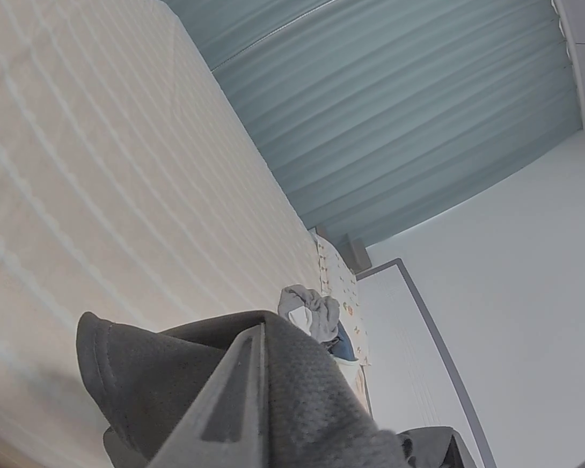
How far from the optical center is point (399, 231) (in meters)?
2.138

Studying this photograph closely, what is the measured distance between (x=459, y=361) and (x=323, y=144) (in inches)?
57.45

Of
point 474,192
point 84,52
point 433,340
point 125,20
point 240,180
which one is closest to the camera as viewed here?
point 84,52

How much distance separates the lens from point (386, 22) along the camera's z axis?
53.57 inches

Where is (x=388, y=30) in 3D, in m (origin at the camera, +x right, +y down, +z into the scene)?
(0.624, -1.220, 1.389)

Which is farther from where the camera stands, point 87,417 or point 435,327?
point 435,327

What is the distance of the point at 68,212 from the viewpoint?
12.08 inches

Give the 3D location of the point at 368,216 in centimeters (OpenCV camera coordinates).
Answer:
(57.2, -12.3, 207.0)

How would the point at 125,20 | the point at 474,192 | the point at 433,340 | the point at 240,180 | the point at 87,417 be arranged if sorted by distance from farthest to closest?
the point at 474,192
the point at 433,340
the point at 240,180
the point at 125,20
the point at 87,417

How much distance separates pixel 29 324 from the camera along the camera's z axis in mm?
214

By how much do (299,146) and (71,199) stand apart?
1.602 metres

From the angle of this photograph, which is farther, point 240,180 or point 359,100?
point 359,100

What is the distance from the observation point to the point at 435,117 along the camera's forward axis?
1.676 m

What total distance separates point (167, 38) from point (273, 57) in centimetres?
79.7

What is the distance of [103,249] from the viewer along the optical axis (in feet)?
1.132

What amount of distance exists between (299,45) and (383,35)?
532 mm

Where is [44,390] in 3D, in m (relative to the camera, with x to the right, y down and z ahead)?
(-0.245, 0.174, 0.205)

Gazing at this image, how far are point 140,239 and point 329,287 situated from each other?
1.100m

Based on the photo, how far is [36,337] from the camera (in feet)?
0.709

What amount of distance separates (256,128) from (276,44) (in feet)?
1.806

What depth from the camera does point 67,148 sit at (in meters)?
0.327

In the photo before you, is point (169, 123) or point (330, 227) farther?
point (330, 227)

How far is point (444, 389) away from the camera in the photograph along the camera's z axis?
3.594ft
